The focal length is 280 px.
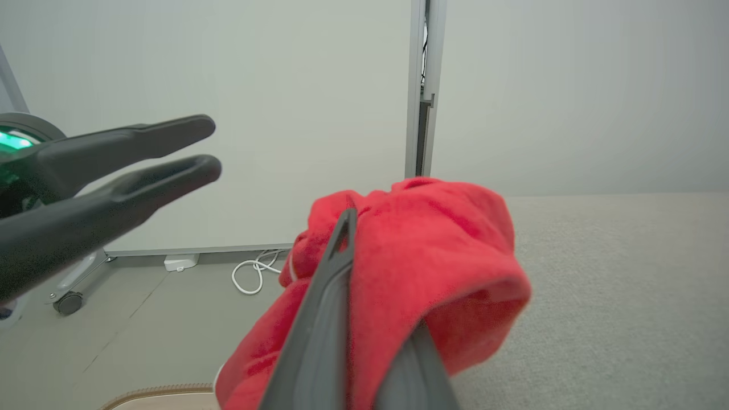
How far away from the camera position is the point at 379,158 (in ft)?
2.467

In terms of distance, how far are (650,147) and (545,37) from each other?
46.9 cm

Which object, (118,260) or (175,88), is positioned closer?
(175,88)

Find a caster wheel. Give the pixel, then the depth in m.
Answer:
(69, 302), 0.721 m

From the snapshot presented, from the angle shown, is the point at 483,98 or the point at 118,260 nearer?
the point at 483,98

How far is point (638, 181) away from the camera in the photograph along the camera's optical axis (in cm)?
79.6

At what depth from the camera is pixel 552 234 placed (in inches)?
14.35

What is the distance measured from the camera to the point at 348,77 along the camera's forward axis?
0.656 metres

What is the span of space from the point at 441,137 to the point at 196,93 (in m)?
0.614

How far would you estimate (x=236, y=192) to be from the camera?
2.558 ft

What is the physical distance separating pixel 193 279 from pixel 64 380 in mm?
350

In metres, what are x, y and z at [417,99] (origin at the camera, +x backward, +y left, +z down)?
(-0.685, -0.137, -0.258)

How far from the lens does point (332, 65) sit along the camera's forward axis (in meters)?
0.642

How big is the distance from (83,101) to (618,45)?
1.295 metres

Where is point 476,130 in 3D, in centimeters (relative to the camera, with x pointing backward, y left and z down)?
(-72.1, -29.7, -19.1)

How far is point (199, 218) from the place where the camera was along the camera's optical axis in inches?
31.99

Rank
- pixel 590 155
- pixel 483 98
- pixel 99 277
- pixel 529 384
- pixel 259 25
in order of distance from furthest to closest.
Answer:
pixel 99 277
pixel 590 155
pixel 483 98
pixel 259 25
pixel 529 384

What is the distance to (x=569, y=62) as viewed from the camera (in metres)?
0.642
